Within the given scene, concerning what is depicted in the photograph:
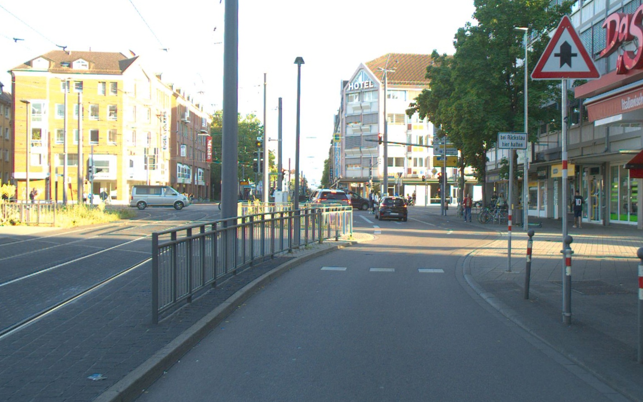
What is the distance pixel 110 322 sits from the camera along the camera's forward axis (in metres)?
7.70

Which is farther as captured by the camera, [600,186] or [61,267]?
[600,186]

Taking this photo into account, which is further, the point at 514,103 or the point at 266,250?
the point at 514,103

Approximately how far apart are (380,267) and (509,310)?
233 inches

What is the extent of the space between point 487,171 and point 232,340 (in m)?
44.4

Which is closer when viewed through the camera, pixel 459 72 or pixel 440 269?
pixel 440 269

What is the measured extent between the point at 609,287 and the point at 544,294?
1525mm

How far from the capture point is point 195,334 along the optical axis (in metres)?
7.01

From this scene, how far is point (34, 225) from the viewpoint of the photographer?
26.6 m

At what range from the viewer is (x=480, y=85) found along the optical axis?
1334 inches

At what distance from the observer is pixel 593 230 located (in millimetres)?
29071

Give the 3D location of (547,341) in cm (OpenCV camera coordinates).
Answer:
(253, 150, 748)

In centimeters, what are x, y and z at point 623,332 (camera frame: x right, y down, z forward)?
(336, 140, 737)

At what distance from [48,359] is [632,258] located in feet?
47.2

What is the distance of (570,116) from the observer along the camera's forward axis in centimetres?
3787

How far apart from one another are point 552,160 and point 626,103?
90.6ft

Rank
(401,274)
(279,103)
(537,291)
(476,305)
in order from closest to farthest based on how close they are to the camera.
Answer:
(476,305)
(537,291)
(401,274)
(279,103)

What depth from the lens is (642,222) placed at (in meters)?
29.0

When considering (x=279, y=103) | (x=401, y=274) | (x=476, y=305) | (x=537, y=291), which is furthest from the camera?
(x=279, y=103)

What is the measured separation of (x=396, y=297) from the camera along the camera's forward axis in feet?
33.9

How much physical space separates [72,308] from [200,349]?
269 centimetres

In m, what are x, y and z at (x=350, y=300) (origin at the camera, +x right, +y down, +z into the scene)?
(0.43, 1.40, 10.04)

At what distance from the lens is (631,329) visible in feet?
24.8
